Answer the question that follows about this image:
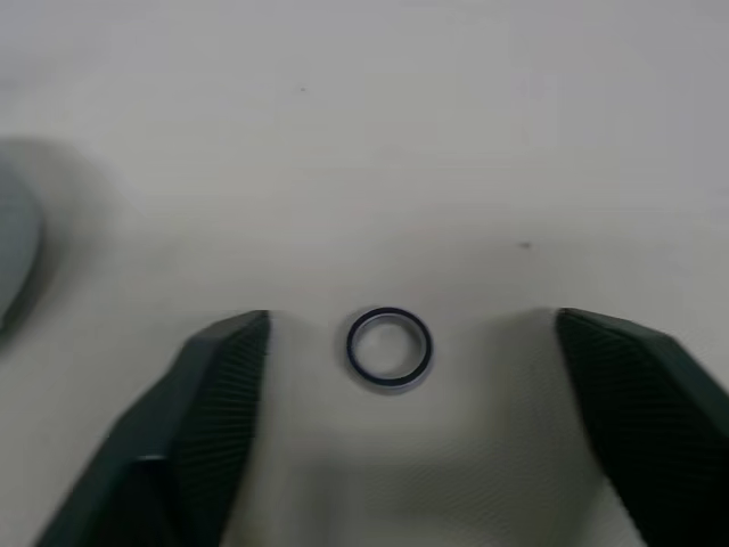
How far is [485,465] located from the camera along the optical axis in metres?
0.088

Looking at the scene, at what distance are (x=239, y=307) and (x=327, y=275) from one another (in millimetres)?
22

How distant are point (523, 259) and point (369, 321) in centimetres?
4.1

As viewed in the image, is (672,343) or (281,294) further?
(281,294)

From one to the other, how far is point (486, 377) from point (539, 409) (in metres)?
0.012

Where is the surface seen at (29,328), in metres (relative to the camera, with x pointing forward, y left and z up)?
(0.105, 0.078, -0.013)

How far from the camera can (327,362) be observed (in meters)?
0.100

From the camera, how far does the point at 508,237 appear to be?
0.114 m

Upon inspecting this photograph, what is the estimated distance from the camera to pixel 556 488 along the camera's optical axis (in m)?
0.085

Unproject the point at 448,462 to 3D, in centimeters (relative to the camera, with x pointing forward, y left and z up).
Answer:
(8.9, -1.8, -3.7)

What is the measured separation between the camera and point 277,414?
9.5 centimetres

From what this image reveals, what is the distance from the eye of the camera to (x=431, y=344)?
0.326 ft

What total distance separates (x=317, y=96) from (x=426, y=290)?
79mm

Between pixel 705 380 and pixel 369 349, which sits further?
pixel 369 349

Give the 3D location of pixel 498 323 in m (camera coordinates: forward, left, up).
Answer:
(0.103, -0.032, -0.011)

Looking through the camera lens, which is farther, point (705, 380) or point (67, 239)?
point (67, 239)

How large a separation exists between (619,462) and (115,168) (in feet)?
0.469

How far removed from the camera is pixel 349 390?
0.317 ft

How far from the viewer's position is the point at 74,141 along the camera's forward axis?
137 mm

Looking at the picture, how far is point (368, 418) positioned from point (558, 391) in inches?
1.61

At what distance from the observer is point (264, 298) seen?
0.108 meters
